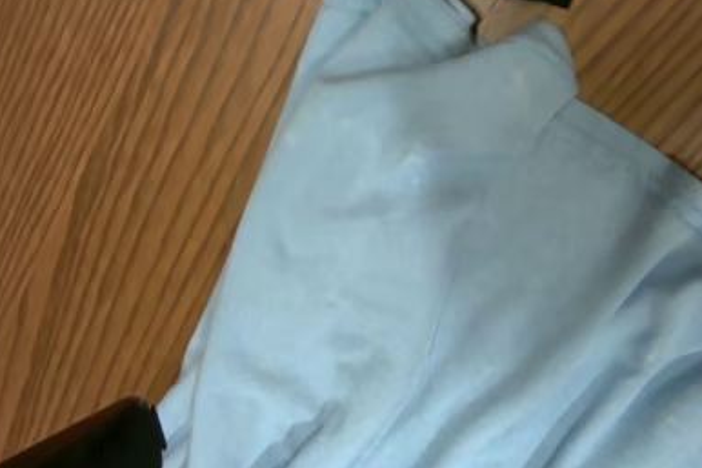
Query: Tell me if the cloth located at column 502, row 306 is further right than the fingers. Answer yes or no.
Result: yes
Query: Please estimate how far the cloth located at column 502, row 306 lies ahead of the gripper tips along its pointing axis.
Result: About 0.152 m, forward only.
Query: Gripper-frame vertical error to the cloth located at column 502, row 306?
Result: The gripper should go 0.076 m down.
